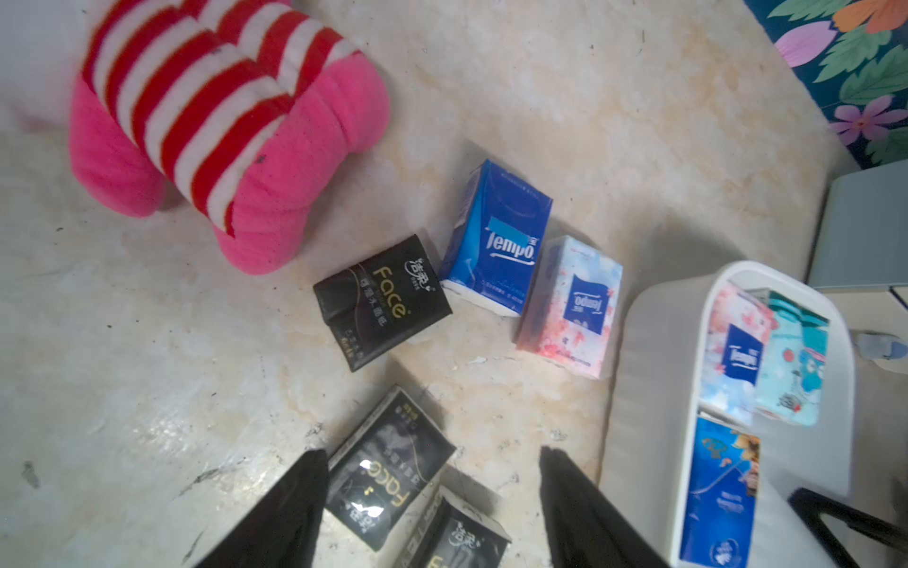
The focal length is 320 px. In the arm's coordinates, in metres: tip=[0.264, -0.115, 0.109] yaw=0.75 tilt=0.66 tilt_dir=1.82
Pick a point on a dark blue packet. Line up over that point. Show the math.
Dark blue packet: pixel (495, 235)
Where the gripper would land: (390, 402)
Error right in the image: about 0.057 m
Error up in the image: about 0.085 m
Image right, in the arm's axes = (cos(yaw), sin(yaw)) = (cos(0.75), sin(0.75)) = (0.732, 0.682)
Image up, in the arm's axes = (-sin(yaw), cos(yaw)) = (-0.682, 0.732)
Move = error right * image right + error up * image up = 0.057 * (0.732, 0.682) + 0.085 * (-0.682, 0.732) = (-0.016, 0.101) m
Goal = tip + move = (0.264, -0.115) + (-0.016, 0.101) = (0.248, -0.014) m
Length of the move = sqrt((-0.016)^2 + 0.101^2) = 0.102 m
Lined up already (within 0.02 m)? 0.102 >= 0.02, so no
